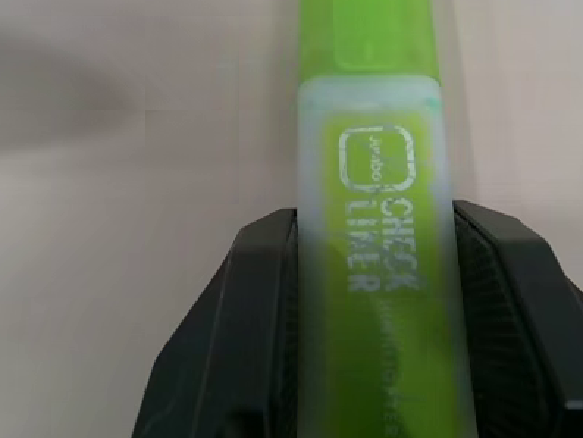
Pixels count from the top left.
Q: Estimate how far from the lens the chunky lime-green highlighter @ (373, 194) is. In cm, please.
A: 8.5 cm
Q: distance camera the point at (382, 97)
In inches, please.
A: 3.5 in
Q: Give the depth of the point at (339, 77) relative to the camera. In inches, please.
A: 3.6 in
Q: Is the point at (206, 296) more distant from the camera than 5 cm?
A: yes
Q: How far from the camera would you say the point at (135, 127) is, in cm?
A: 11.8 cm
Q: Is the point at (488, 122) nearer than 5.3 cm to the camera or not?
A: no
